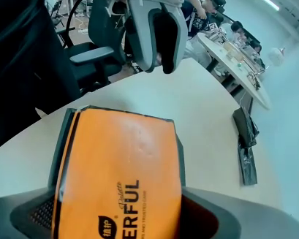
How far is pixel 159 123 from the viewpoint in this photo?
0.12 m

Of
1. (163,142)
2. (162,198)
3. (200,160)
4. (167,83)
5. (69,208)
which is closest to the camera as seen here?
(69,208)

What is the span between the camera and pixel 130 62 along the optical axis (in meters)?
1.54

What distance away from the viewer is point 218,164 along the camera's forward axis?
261 mm

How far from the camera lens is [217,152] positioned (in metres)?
0.28

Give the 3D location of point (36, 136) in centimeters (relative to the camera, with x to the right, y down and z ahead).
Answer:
(-22.3, 3.0, 14.6)

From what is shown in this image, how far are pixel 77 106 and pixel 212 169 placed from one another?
349 millimetres

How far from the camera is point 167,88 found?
12.85 inches

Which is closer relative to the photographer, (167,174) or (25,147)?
(167,174)

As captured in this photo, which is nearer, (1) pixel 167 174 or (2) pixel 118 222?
(2) pixel 118 222

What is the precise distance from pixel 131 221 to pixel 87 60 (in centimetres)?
60.5

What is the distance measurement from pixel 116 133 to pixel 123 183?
0.04 metres

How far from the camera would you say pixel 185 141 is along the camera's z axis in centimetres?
25.7

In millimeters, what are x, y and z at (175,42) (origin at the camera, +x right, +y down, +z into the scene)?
(48, -124, 168)

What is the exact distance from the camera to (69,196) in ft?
0.18

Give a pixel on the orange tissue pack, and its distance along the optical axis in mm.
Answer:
[117,162], 85 mm

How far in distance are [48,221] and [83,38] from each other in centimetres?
247.9

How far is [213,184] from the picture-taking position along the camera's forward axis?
0.23 m
